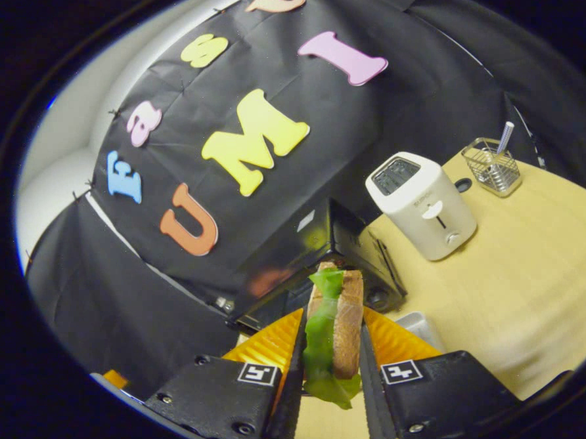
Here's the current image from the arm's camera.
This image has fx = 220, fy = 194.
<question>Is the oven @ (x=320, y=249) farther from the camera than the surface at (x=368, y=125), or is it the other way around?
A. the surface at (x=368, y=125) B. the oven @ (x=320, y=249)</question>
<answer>A. the surface at (x=368, y=125)</answer>
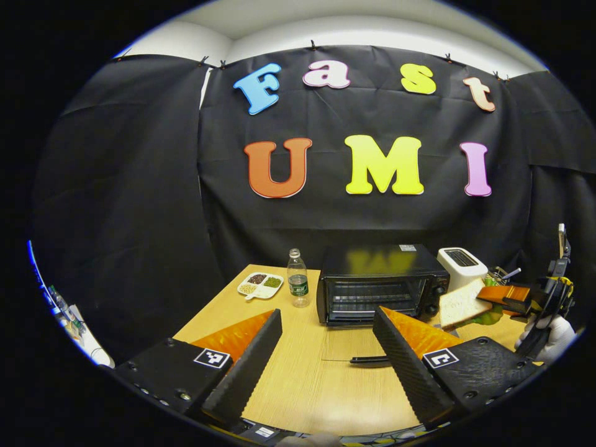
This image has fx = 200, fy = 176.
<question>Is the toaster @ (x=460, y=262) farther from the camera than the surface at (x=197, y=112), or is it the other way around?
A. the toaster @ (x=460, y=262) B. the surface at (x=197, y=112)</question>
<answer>B. the surface at (x=197, y=112)</answer>
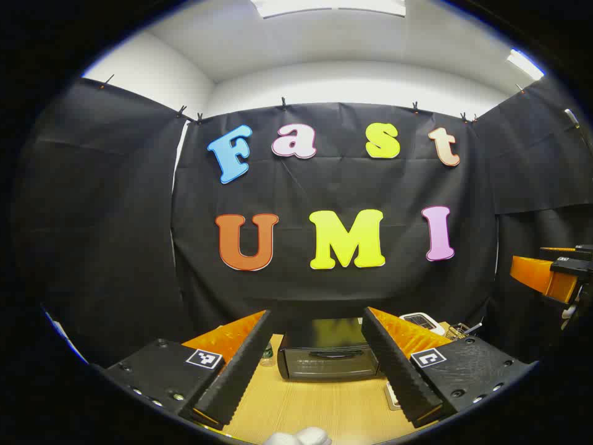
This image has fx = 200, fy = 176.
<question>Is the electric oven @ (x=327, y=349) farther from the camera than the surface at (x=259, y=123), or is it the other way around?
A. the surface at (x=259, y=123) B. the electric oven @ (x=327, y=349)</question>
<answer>A. the surface at (x=259, y=123)</answer>
